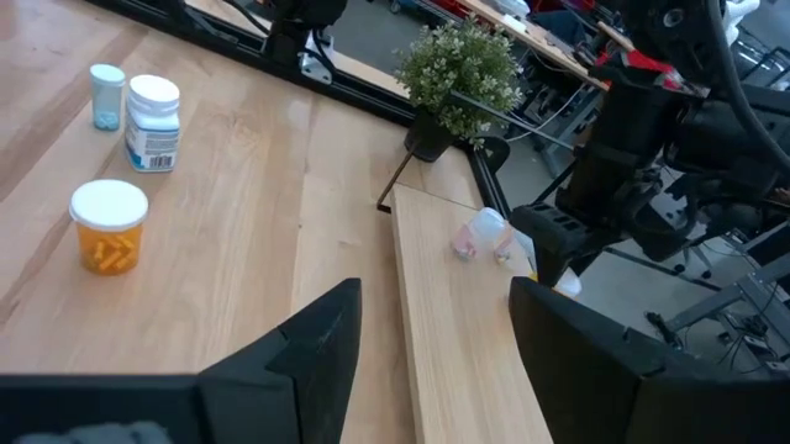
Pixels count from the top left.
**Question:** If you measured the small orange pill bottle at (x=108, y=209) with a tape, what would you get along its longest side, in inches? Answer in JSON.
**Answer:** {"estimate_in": 2.9}

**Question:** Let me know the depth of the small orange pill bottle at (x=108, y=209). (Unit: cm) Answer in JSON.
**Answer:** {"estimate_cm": 27.7}

